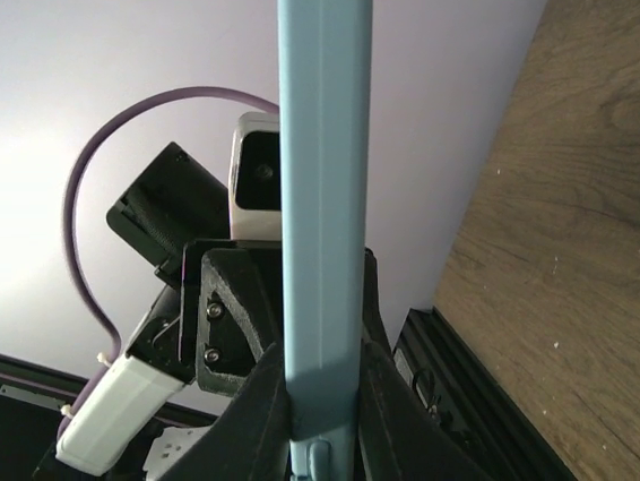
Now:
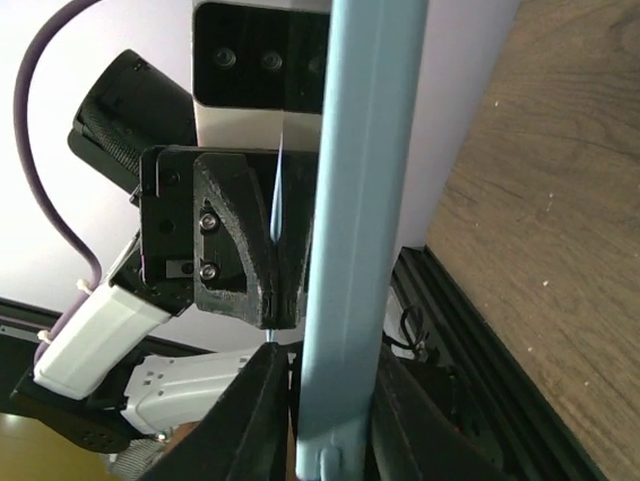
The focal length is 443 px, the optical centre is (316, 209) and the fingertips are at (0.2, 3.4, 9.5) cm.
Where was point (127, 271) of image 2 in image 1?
[142, 341]
